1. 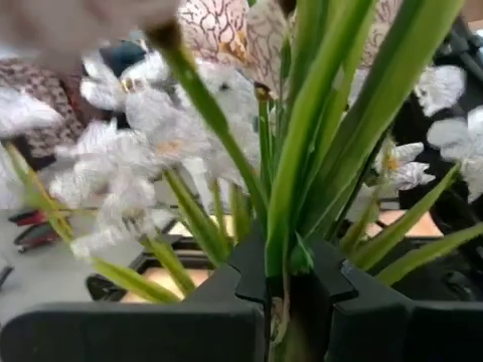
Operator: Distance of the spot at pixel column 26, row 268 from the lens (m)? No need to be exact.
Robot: 2.5 m
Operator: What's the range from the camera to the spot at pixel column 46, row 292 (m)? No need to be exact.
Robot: 2.1 m
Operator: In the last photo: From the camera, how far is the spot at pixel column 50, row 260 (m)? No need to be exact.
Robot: 2.5 m
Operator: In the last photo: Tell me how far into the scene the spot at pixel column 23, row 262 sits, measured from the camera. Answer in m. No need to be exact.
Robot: 2.6 m
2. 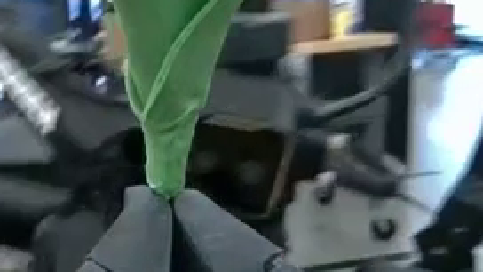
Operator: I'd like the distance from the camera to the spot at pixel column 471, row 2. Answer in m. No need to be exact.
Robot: 4.8 m
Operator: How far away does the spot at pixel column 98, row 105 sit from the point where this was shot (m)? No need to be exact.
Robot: 0.4 m
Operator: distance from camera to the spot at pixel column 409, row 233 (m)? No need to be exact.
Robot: 3.0 m
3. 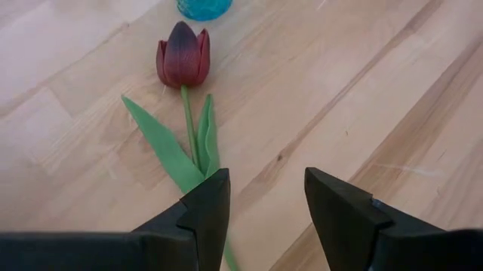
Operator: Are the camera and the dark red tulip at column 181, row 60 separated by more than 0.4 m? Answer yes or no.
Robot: no
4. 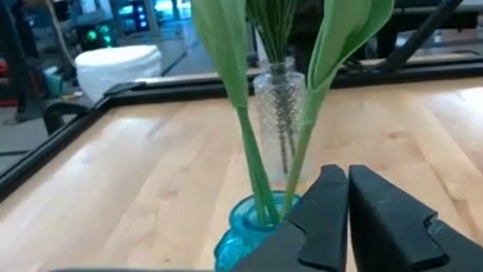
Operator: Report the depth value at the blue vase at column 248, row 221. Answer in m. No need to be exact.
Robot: 0.2 m
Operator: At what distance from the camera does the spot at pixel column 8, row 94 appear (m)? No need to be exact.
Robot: 3.9 m
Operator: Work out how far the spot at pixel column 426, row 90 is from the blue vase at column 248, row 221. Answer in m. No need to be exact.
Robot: 0.6 m
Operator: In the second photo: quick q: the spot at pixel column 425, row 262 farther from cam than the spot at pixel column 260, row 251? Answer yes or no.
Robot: yes
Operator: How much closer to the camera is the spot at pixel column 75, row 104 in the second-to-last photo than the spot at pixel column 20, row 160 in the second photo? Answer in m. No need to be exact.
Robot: 0.8 m
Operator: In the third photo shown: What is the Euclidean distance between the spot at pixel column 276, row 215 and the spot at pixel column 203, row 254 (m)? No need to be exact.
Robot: 0.1 m
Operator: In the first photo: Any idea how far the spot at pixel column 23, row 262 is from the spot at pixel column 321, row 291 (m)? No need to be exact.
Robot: 3.1 m
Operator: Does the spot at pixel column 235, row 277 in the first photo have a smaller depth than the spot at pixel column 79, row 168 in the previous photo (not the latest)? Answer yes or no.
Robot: yes
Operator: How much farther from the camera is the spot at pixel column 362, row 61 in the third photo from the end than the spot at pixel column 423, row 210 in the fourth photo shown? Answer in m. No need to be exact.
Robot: 2.8 m
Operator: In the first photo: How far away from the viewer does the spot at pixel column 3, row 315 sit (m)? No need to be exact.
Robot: 2.0 m
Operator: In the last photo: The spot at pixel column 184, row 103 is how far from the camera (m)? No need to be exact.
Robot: 0.8 m
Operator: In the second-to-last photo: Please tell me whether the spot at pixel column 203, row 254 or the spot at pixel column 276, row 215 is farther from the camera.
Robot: the spot at pixel column 276, row 215
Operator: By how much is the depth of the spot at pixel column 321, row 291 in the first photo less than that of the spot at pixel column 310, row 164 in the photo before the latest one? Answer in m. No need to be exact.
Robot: 0.1 m
